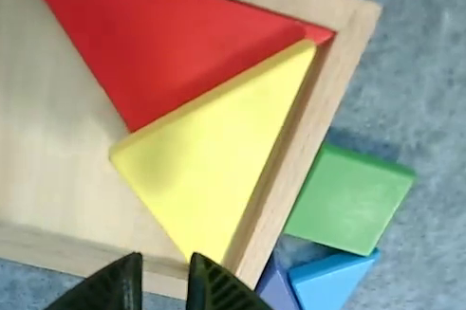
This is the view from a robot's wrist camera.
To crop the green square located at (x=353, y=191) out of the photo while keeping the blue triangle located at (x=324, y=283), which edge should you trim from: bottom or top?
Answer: top
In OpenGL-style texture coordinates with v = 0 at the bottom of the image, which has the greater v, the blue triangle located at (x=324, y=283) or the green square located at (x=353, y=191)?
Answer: the green square
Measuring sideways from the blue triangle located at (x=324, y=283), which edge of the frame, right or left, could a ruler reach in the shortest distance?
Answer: right
